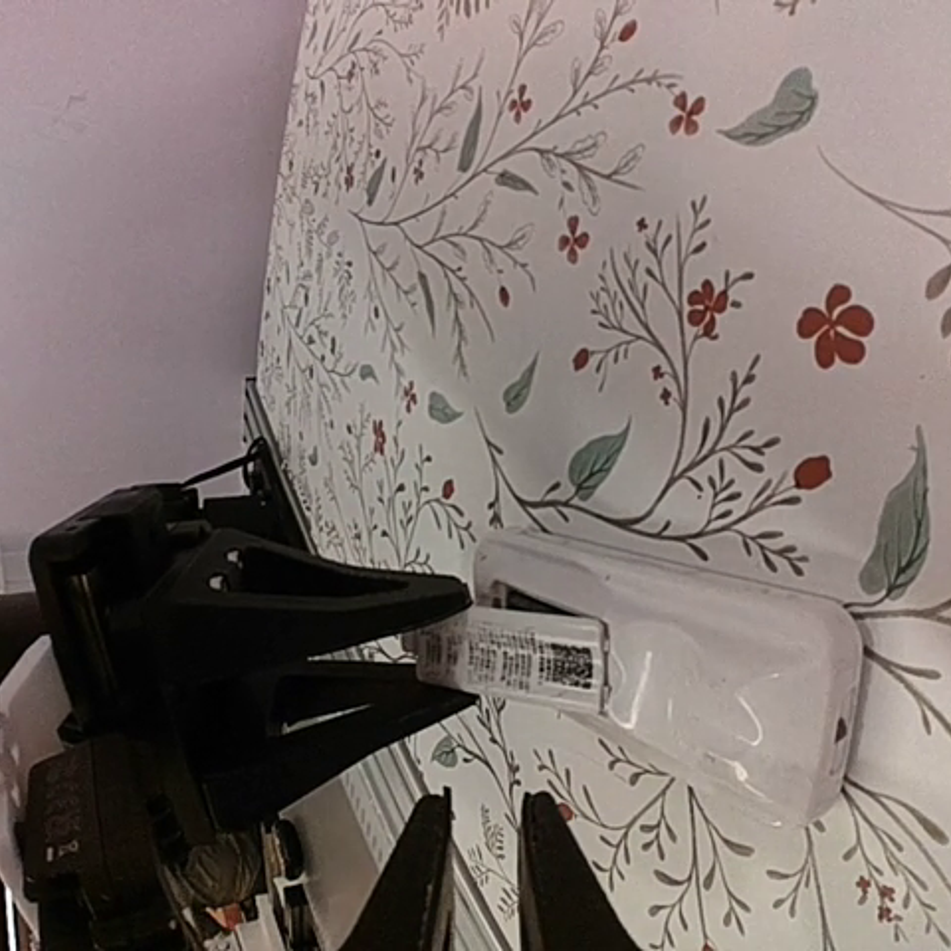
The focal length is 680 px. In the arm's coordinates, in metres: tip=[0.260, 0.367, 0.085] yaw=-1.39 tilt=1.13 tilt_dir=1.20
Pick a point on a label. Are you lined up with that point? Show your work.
Label: at (522, 654)
Spot straight below the gripper: (725, 745)
Offset right in the picture: about -0.057 m
Offset up in the picture: about 0.011 m
Picture right, in the arm's axes = (cos(yaw), sin(yaw)) = (cos(-1.39), sin(-1.39)) = (0.180, -0.984)
Picture up, in the arm's axes = (-sin(yaw), cos(yaw)) = (0.984, 0.180)
Move = offset right * picture right + offset up * picture up = -0.057 * (0.180, -0.984) + 0.011 * (0.984, 0.180) = (0.001, 0.058) m
New position = tip + move = (0.260, 0.367) + (0.001, 0.058) = (0.261, 0.425) m
Distance to move = sqrt(0.001^2 + 0.058^2) = 0.058 m
Lined up (within 0.02 m)? 0.058 >= 0.02, so no
